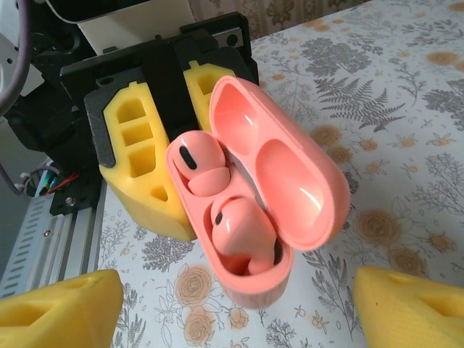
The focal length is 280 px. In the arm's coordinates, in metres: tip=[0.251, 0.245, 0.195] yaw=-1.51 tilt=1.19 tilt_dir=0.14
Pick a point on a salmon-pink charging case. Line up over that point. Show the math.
Salmon-pink charging case: pixel (254, 278)
Going straight down, the gripper lands at: (237, 281)
Offset right in the picture: about 0.008 m
Offset up in the picture: about -0.010 m
Picture right, in the arm's axes = (cos(yaw), sin(yaw)) = (cos(-1.51), sin(-1.51)) = (0.061, -0.998)
Picture up, in the arm's axes = (-sin(yaw), cos(yaw)) = (0.998, 0.061)
Move = offset right * picture right + offset up * picture up = 0.008 * (0.061, -0.998) + (-0.010) * (0.998, 0.061) = (-0.009, -0.009) m
Goal = tip + move = (0.251, 0.245) + (-0.009, -0.009) = (0.242, 0.236) m
Distance to move = sqrt((-0.009)^2 + (-0.009)^2) = 0.013 m
Lined up before the move (within 0.02 m)? 0.013 < 0.02, so yes
